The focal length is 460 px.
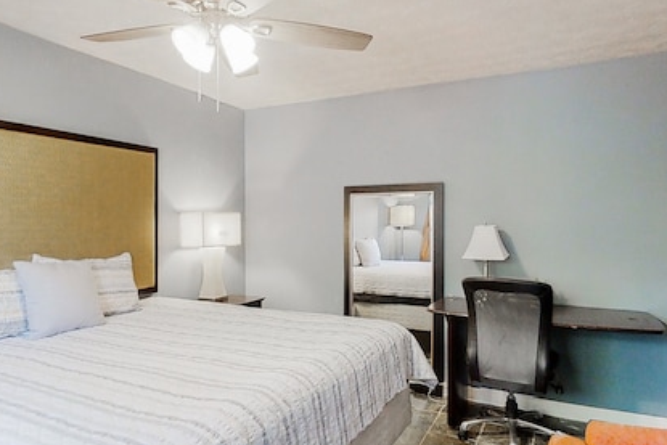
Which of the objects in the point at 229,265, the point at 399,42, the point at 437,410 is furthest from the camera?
the point at 229,265

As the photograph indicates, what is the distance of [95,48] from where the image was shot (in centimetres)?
283

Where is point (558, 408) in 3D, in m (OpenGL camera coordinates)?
(1.56, -1.31, -3.42)

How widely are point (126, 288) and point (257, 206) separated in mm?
1891

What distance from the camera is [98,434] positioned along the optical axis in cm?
113

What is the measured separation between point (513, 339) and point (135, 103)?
9.93 ft

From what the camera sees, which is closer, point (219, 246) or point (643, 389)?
point (643, 389)

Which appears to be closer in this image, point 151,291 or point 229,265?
point 151,291

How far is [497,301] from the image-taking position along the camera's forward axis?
9.23 ft

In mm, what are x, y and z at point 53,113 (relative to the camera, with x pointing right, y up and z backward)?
(-1776, 692, -2715)

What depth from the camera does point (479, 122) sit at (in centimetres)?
364

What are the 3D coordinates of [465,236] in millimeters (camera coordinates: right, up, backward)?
(999, -111, -3690)

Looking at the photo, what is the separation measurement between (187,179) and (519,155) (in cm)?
263

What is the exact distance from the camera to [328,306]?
4.20m

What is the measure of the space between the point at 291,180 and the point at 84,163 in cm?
192

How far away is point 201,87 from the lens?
3.73 meters

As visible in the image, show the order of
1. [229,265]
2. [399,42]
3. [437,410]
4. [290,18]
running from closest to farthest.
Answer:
[290,18] < [399,42] < [437,410] < [229,265]

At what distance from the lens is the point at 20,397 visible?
53.0 inches

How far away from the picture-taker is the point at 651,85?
10.6 ft

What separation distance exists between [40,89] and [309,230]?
2.43m

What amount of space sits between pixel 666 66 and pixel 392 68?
67.6 inches

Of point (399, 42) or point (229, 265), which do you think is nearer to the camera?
point (399, 42)

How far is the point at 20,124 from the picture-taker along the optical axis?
8.20ft
